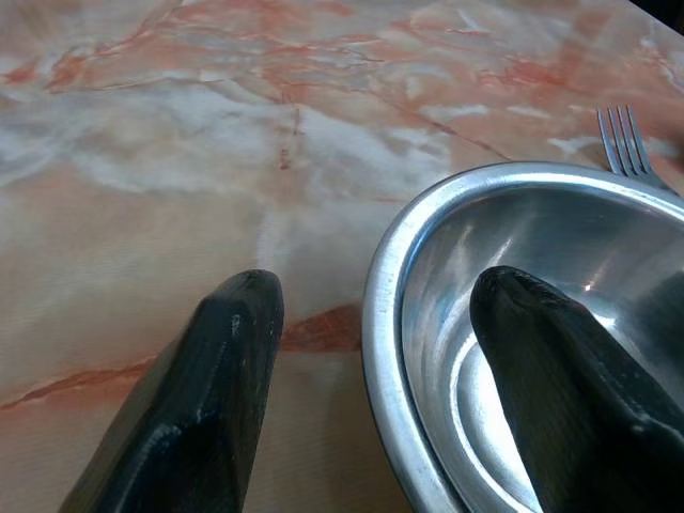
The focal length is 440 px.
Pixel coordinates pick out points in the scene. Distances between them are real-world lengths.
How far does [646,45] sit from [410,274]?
12.79 inches

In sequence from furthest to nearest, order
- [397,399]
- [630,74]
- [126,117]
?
[630,74] > [126,117] > [397,399]

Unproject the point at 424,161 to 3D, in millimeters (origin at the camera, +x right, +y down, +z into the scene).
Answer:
(34, -41, 190)

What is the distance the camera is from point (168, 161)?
0.170 m

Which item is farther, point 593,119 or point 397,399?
point 593,119

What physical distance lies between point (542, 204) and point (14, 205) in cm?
17.4

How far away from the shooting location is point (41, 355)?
117 millimetres

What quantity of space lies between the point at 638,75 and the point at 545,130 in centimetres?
11.5

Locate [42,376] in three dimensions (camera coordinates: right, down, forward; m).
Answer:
(-0.081, 0.032, 0.114)

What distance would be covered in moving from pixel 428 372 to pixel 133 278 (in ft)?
0.310

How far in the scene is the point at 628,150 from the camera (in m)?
0.209

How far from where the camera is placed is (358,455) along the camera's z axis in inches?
4.31

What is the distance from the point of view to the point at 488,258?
135 mm

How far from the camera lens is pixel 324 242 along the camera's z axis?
0.153 meters

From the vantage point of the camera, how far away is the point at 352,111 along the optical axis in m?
0.209

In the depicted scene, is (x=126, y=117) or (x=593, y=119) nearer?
(x=126, y=117)

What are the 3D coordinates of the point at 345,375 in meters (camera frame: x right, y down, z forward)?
(0.000, 0.034, 0.122)

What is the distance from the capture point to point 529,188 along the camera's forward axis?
0.404 feet

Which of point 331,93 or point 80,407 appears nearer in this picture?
point 80,407

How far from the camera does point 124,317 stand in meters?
0.126

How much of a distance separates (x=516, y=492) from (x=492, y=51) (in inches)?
9.98

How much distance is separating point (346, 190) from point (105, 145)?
0.099 m

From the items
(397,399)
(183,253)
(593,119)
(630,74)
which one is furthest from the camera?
(630,74)
